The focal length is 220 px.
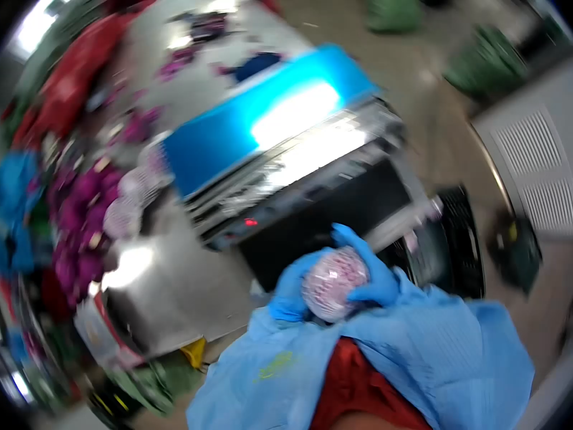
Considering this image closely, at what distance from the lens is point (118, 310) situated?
1.960ft

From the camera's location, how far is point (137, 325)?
603mm

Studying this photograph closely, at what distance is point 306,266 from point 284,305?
0.08 metres

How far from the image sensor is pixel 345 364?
19.3 centimetres

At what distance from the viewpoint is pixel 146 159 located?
48.9cm

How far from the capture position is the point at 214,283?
56.0 centimetres

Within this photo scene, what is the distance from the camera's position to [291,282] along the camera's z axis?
368 millimetres

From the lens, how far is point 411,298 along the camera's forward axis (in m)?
0.29

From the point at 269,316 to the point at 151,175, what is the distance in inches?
18.13

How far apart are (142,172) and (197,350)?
1.16m

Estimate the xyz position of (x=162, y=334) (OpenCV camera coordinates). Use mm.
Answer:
(-442, 422, 604)

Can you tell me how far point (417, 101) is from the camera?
1254 mm

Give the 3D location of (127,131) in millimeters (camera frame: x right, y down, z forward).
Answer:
(-596, -312, 624)

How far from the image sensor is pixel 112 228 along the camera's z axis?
51.2 cm

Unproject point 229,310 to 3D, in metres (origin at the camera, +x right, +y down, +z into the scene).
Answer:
(-0.160, 0.262, 0.556)
